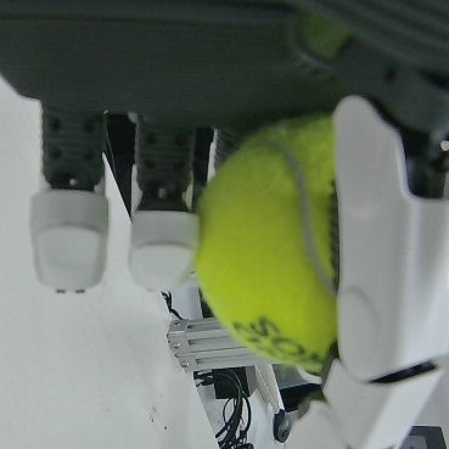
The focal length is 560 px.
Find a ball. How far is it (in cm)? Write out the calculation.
Location: (265, 236)
Edge pixels: (263, 127), (266, 357)
Span in the image = sqrt((266 - 263)**2 + (357 - 127)**2) = 230 px
Physical span ~ 4.5 cm
Depth = focal length * physical span / span in the image = 560 * 4.5 / 230 = 11.0 cm
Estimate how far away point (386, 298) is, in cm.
8.0
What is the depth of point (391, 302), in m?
0.080
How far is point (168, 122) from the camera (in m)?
0.124
